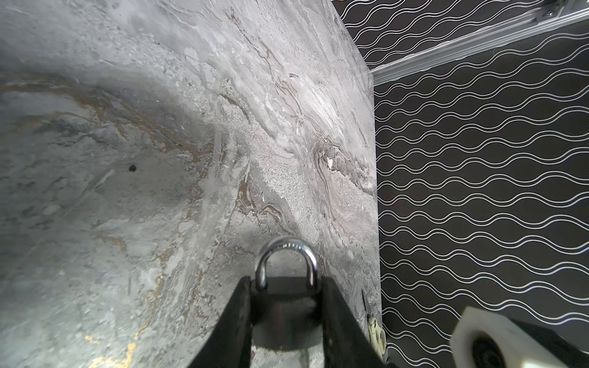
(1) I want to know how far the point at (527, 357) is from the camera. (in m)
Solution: Around 0.086 m.
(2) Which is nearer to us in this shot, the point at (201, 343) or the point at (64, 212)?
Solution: The point at (64, 212).
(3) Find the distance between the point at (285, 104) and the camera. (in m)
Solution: Around 0.265 m.
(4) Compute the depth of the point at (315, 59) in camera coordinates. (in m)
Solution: Around 0.340 m.
